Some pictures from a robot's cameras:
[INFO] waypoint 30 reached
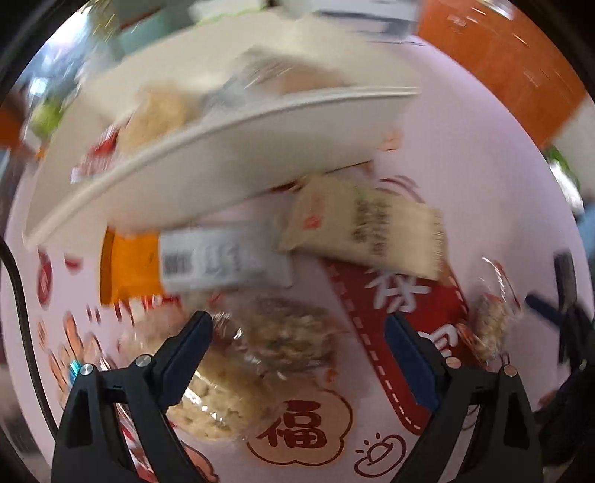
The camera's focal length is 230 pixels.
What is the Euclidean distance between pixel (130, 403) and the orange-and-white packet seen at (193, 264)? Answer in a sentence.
As the crow flies, pixel (130, 403) to the orange-and-white packet seen at (193, 264) is 3.7 inches.
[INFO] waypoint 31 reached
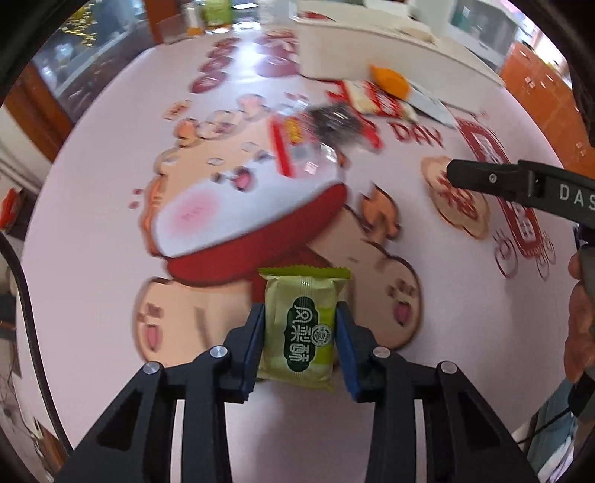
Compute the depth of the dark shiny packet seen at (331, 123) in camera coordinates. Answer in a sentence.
The photo places the dark shiny packet seen at (331, 123) at a depth of 6.7 inches.
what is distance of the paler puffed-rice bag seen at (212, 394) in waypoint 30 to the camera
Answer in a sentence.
The distance between the lens and the paler puffed-rice bag seen at (212, 394) in waypoint 30 is 4.2 inches.
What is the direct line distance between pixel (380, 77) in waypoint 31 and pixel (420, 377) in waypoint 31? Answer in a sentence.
From pixel (380, 77) in waypoint 31 to pixel (420, 377) in waypoint 31 it is 10.0 inches.
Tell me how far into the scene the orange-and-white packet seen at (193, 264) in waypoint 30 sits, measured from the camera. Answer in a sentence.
The z-distance from the camera to the orange-and-white packet seen at (193, 264) in waypoint 30 is 5.0 inches.
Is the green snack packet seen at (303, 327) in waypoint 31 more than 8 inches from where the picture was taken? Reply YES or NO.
NO
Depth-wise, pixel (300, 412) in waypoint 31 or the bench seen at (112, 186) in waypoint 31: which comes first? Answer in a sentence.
Of the bench seen at (112, 186) in waypoint 31 and pixel (300, 412) in waypoint 31, the one nearer the lens is pixel (300, 412) in waypoint 31.
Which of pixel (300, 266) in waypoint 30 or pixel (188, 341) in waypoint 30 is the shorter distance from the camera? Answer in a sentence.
Comparing pixel (300, 266) in waypoint 30 with pixel (188, 341) in waypoint 30, the nearer to the camera is pixel (188, 341) in waypoint 30.
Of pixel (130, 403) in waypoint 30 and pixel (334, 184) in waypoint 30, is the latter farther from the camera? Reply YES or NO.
YES
